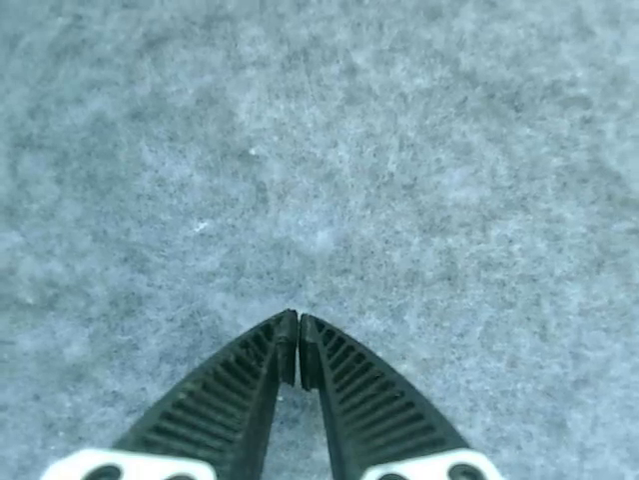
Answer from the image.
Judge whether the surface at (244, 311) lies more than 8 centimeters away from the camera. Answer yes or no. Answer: yes
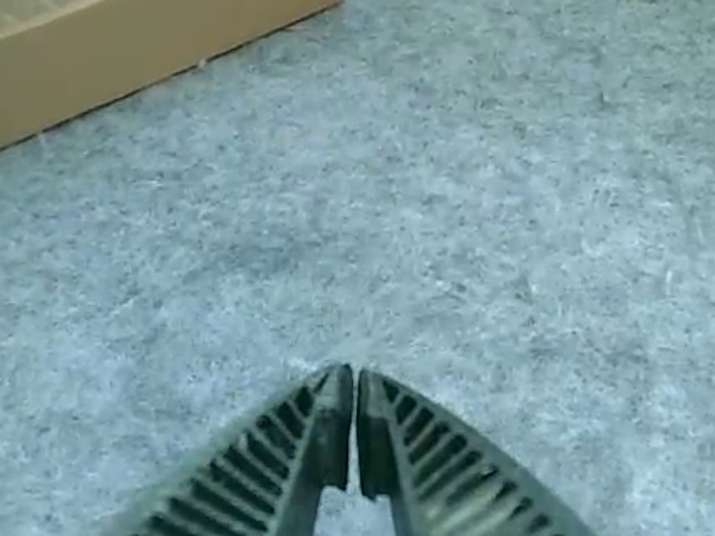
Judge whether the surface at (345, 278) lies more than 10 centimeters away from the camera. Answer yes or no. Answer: yes
